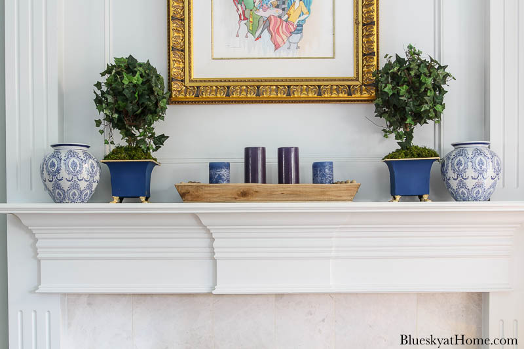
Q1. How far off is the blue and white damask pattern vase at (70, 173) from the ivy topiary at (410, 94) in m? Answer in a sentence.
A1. The distance separating the ivy topiary at (410, 94) and the blue and white damask pattern vase at (70, 173) is roughly 1.3 m.

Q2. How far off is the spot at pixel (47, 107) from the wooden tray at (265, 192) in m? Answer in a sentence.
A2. The distance separating the wooden tray at (265, 192) and the spot at pixel (47, 107) is roughly 0.9 m.

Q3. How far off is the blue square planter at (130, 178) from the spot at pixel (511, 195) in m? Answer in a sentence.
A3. The distance separating the spot at pixel (511, 195) and the blue square planter at (130, 178) is roughly 1.4 m.

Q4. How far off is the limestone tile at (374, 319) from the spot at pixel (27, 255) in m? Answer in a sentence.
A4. The distance separating the spot at pixel (27, 255) and the limestone tile at (374, 319) is roughly 1.4 m.

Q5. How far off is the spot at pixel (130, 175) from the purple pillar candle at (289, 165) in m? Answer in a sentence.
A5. The distance separating the purple pillar candle at (289, 165) and the spot at pixel (130, 175) is roughly 0.6 m.

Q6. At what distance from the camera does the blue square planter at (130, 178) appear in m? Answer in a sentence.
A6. The camera sees the blue square planter at (130, 178) at a depth of 1.9 m.

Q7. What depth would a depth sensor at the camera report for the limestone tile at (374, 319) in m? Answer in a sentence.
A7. From where the picture was taken, the limestone tile at (374, 319) is about 2.0 m away.

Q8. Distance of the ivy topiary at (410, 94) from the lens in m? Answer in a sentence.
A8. In camera coordinates, the ivy topiary at (410, 94) has a depth of 1.9 m.

